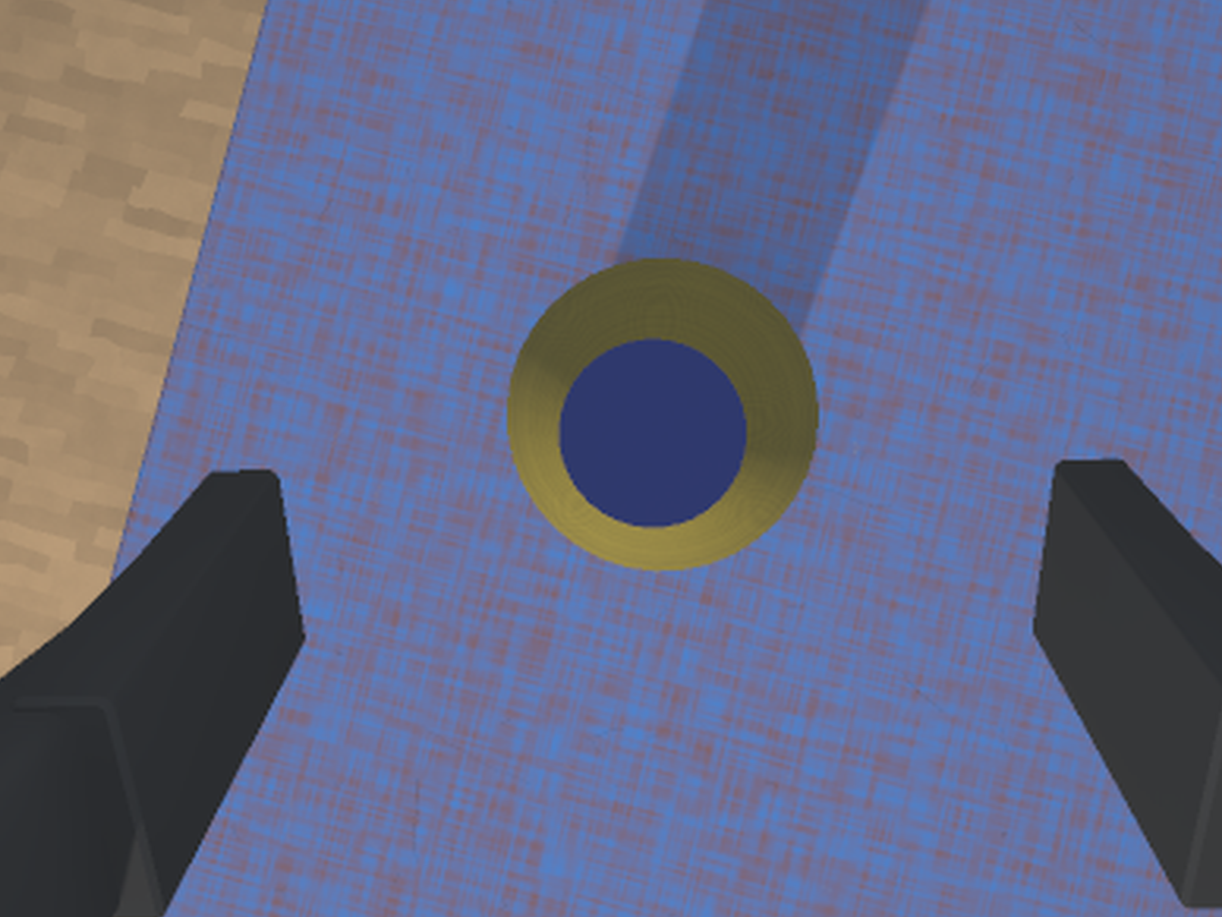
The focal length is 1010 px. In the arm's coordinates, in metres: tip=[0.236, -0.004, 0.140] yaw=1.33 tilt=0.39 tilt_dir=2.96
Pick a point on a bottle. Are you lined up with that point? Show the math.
Bottle: pixel (662, 414)
Where the gripper would land: (673, 498)
Gap right in the picture ≈ -0.002 m
Gap up in the picture ≈ 0.013 m
Picture right, in the arm's axes = (cos(yaw), sin(yaw)) = (cos(1.33), sin(1.33)) = (0.238, 0.971)
Picture up, in the arm's axes = (-sin(yaw), cos(yaw)) = (-0.971, 0.238)
Move = gap right · picture right + gap up · picture up = -0.002 · (0.238, 0.971) + 0.013 · (-0.971, 0.238) = (-0.013, 0.001) m
Goal = tip + move = (0.236, -0.004) + (-0.013, 0.001) = (0.223, -0.003) m
Distance to move = √((-0.013)² + 0.001²) = 0.013 m
Lined up (within 0.02 m)? 0.013 < 0.02, so yes
